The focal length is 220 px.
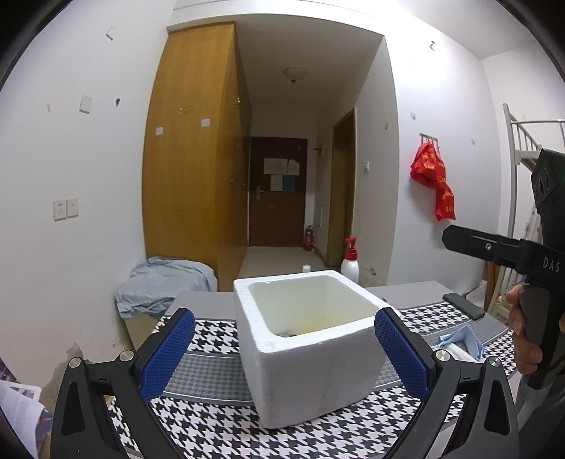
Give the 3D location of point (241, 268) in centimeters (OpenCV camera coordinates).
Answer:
(-59.4, 31.3, 295.0)

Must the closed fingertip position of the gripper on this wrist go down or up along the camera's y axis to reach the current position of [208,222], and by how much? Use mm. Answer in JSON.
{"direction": "up", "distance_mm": 196}

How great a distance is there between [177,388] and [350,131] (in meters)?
2.751

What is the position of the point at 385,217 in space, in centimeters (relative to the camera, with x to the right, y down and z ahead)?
(79.5, -22.0, 156.4)

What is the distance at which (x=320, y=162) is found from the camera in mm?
3476

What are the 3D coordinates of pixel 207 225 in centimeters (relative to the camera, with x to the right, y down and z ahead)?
(-52.5, -14.2, 143.0)

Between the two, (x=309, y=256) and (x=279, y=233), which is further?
(x=279, y=233)

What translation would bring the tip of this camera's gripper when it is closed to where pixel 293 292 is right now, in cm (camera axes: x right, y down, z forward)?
(1.6, 4.2, 22.0)

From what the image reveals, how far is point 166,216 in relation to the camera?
4.548 feet

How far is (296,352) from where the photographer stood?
0.599 ft

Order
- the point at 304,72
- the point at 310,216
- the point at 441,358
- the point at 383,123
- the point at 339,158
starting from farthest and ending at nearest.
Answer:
the point at 310,216, the point at 339,158, the point at 304,72, the point at 383,123, the point at 441,358

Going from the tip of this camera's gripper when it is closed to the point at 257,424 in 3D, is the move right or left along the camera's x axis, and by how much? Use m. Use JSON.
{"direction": "left", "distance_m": 0.037}

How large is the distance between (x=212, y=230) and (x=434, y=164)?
5.432 feet

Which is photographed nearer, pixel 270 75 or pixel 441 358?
pixel 441 358

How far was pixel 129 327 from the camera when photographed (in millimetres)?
1004

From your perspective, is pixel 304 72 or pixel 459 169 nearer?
pixel 459 169

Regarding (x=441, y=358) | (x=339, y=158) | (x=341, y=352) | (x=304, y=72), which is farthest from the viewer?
(x=339, y=158)

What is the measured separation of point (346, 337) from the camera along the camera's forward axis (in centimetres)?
20.1

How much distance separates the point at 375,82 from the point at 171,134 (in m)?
1.778

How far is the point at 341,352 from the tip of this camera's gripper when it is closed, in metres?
0.124

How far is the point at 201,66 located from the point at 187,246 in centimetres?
138.8

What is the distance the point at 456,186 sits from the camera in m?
1.387

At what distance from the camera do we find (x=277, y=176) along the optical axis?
12.514ft

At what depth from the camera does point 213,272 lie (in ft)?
4.831

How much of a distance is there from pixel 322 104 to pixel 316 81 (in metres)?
0.874

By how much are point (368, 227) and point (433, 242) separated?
62.1 centimetres

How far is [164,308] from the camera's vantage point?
100.8 cm
